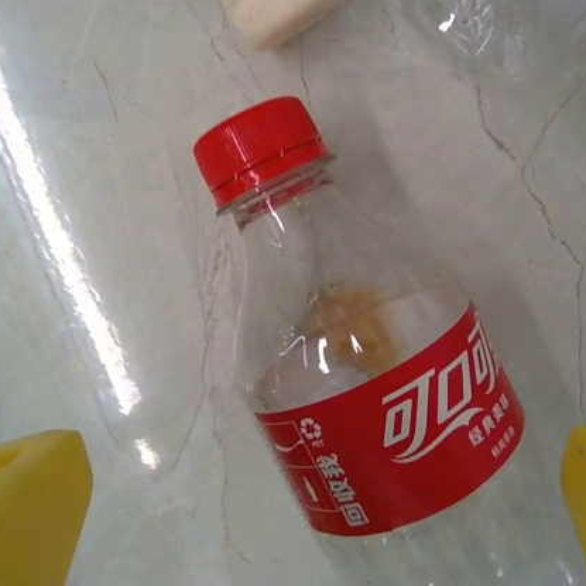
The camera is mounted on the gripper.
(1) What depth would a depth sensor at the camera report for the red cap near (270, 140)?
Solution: 124 mm
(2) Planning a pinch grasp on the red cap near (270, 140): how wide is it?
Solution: 16 mm
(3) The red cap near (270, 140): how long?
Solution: 28 mm
